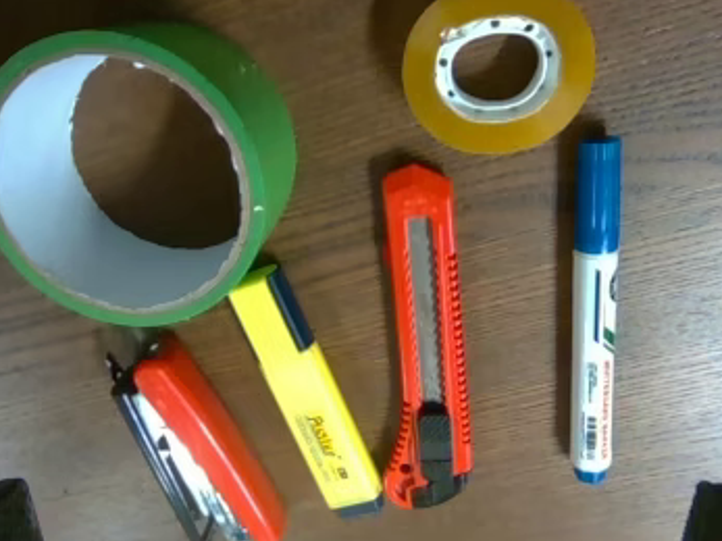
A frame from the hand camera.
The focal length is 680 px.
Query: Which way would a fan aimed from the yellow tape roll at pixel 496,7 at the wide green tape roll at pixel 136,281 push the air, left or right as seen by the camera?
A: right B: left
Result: B: left
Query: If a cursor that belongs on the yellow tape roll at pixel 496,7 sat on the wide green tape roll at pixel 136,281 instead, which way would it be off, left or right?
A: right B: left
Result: B: left
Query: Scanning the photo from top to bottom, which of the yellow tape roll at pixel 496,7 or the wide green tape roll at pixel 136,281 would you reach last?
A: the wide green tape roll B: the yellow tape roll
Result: A: the wide green tape roll
